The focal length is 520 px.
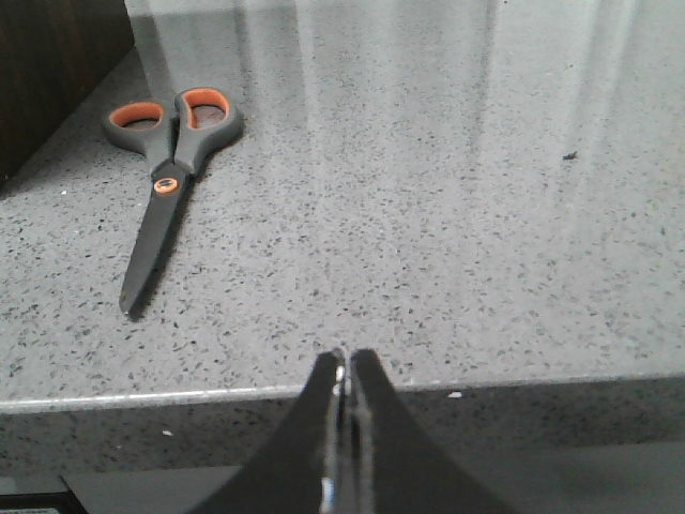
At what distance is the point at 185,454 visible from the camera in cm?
17.1

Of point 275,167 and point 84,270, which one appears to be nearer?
point 84,270

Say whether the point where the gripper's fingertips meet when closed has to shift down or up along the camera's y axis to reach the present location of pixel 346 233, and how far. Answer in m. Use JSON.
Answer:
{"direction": "up", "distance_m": 0.037}

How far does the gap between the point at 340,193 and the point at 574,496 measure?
0.510 ft

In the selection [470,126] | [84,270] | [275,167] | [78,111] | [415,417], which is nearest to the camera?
[415,417]

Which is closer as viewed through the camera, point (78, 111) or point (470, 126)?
point (470, 126)

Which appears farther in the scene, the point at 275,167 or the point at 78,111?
the point at 78,111

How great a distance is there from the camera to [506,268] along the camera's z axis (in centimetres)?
20.4

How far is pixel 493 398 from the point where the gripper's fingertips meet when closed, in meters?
0.067

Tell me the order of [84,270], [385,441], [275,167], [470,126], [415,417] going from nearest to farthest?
[385,441] → [415,417] → [84,270] → [275,167] → [470,126]

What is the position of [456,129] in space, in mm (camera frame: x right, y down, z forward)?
(64, -68, 305)

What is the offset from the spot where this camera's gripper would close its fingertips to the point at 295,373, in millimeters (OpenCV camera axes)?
(-17, 9, 51)

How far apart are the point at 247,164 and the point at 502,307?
6.24 inches

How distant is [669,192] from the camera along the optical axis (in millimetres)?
242

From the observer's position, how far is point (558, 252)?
0.211 metres

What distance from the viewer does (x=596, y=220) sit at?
0.744 ft

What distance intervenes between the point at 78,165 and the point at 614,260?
0.268 meters

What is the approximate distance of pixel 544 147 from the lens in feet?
0.922

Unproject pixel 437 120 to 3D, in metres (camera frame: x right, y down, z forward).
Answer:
(0.054, -0.075, 0.315)

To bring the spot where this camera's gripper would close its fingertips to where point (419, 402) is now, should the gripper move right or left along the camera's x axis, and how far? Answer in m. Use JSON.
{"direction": "right", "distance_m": 0.022}

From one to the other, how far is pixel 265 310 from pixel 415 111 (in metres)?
0.187

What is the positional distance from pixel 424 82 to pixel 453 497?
13.21 inches

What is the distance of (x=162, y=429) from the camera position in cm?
16.7

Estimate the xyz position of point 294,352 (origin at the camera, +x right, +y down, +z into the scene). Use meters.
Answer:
(-0.017, 0.036, 0.175)

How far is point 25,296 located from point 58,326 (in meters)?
0.026

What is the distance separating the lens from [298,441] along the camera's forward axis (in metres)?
0.078

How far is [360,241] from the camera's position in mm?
223
